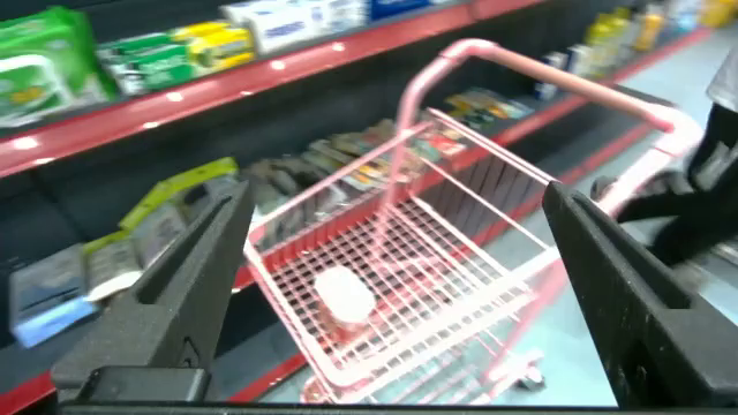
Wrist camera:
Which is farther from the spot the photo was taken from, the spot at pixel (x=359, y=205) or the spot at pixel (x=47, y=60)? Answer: The spot at pixel (x=359, y=205).
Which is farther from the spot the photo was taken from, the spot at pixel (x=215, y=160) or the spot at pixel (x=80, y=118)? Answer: The spot at pixel (x=215, y=160).
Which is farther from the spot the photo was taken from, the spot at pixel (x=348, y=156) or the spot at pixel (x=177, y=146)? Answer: The spot at pixel (x=348, y=156).
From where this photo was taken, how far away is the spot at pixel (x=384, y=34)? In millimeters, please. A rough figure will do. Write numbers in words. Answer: Six hundred ninety-seven millimetres.
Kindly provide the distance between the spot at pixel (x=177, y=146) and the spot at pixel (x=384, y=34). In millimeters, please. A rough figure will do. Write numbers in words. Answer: Five hundred twenty-seven millimetres.
